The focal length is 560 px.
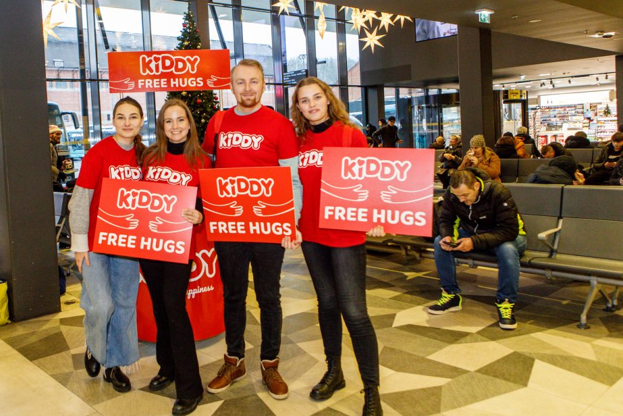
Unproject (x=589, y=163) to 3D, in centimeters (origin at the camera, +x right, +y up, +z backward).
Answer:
(509, 82, -1028)

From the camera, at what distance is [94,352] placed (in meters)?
3.10

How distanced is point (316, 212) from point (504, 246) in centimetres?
208

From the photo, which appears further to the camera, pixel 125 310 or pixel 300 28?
pixel 300 28

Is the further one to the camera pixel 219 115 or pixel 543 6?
pixel 543 6

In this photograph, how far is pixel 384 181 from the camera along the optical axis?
2.59 metres

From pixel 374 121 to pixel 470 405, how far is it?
17535 mm

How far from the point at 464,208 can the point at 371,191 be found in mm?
2016

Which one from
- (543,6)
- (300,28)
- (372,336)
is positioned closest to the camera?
(372,336)

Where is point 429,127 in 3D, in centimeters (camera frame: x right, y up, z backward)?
(460, 312, -2191)

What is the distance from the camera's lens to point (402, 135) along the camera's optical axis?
21.6 meters

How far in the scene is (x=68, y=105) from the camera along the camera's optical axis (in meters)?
12.8

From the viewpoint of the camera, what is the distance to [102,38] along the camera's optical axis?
43.2 feet

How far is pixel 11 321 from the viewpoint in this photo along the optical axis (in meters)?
4.56

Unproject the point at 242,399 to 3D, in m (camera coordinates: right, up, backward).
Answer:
(-0.36, -1.01, -2.96)

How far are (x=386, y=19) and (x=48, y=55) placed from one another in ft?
24.3

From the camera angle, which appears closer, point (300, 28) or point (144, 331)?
point (144, 331)

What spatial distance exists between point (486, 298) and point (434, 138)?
17945 mm

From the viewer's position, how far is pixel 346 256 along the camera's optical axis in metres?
2.59

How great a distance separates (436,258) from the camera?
455 cm

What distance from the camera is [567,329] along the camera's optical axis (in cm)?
390

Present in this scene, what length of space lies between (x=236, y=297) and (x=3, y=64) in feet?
9.76

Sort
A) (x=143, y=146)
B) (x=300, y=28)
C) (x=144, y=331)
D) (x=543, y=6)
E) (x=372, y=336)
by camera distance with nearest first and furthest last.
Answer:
(x=372, y=336)
(x=143, y=146)
(x=144, y=331)
(x=543, y=6)
(x=300, y=28)
